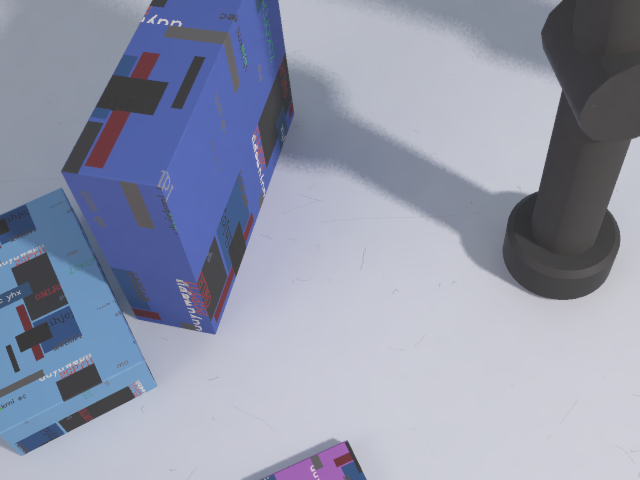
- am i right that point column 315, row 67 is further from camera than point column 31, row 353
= Yes
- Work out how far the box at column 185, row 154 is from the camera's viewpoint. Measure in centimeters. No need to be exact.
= 47
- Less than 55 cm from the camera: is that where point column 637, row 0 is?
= Yes
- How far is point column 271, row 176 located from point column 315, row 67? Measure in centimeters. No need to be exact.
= 12
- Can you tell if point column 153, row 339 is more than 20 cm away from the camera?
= Yes
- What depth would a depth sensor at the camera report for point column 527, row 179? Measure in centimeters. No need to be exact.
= 63
